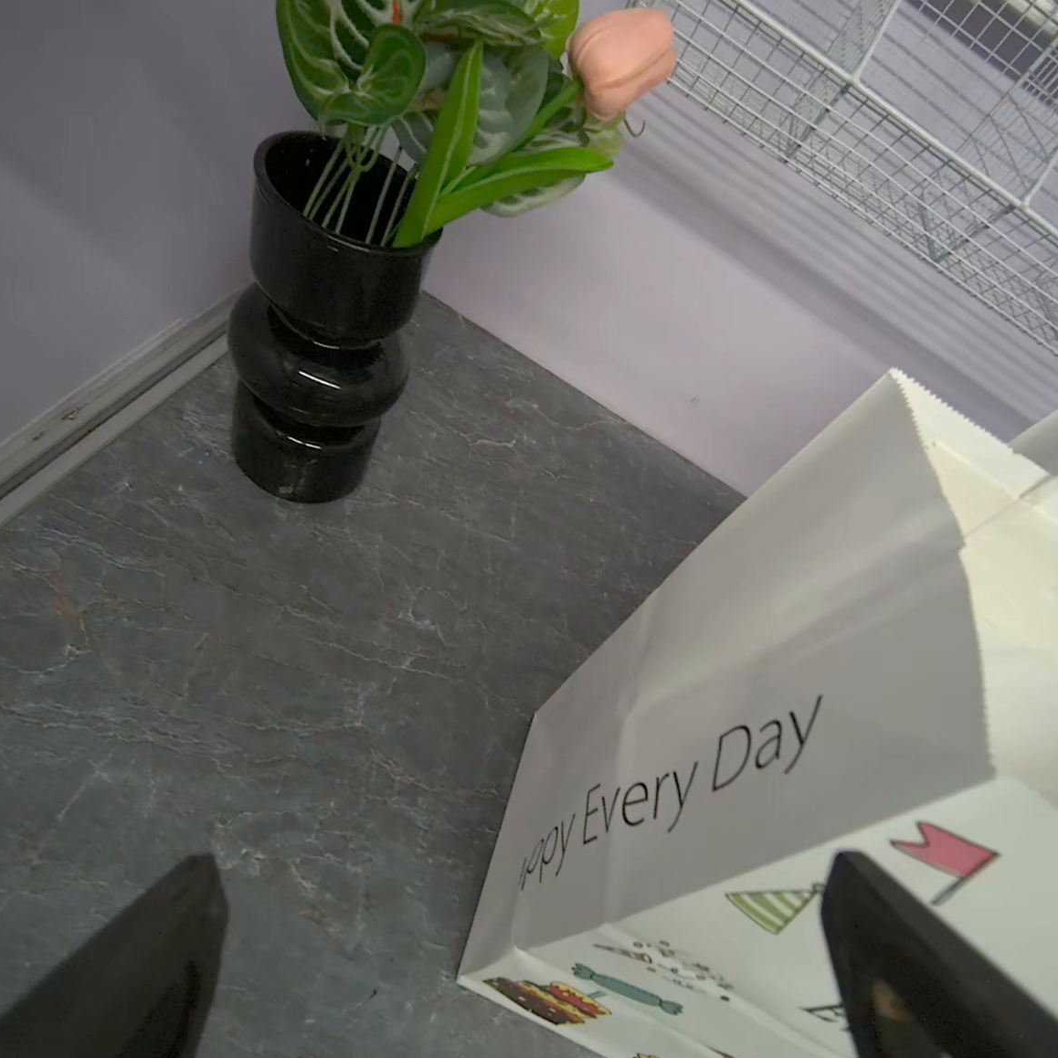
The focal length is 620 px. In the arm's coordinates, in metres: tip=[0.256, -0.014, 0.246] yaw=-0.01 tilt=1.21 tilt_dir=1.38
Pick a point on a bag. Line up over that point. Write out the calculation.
Bag: pixel (925, 671)
Where the gripper would land: (275, 1019)
Error right in the picture: about 0.092 m
Error up in the picture: about 0.044 m
Picture right, in the arm's axes = (cos(yaw), sin(yaw)) = (cos(-0.01), sin(-0.01)) = (1.000, -0.010)
Picture up, in the arm's axes = (-sin(yaw), cos(yaw)) = (0.010, 1.000)
Move = error right * picture right + error up * picture up = 0.092 * (1.000, -0.010) + 0.044 * (0.010, 1.000) = (0.092, 0.043) m
Goal = tip + move = (0.256, -0.014) + (0.092, 0.043) = (0.348, 0.029) m
Distance to move = sqrt(0.092^2 + 0.043^2) = 0.102 m
Already lined up (within 0.02 m)? 0.102 >= 0.02, so no
